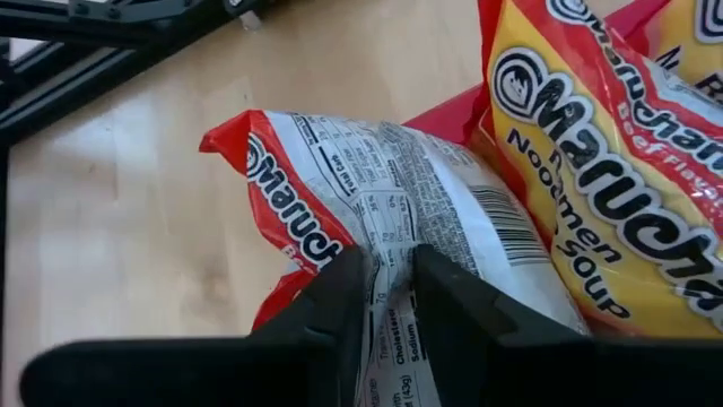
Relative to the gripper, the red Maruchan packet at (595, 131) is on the right.
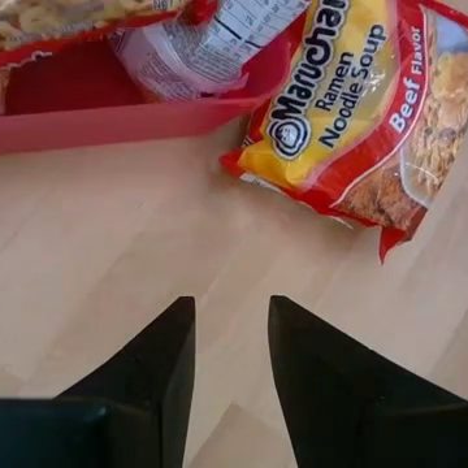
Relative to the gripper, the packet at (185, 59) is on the left.
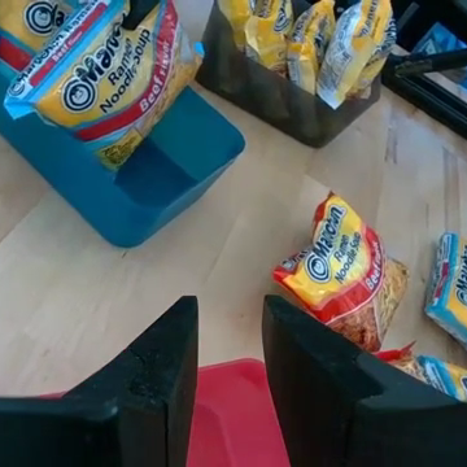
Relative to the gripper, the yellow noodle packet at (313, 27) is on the right.
